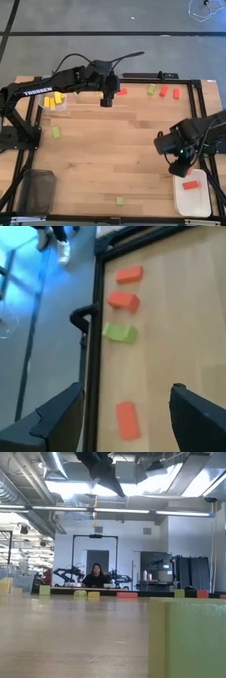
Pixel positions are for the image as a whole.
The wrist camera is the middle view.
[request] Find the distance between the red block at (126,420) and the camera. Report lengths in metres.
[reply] ~0.389 m
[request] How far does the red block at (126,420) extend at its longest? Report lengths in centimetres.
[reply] ~6.4 cm
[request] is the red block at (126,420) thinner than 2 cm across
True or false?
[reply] false
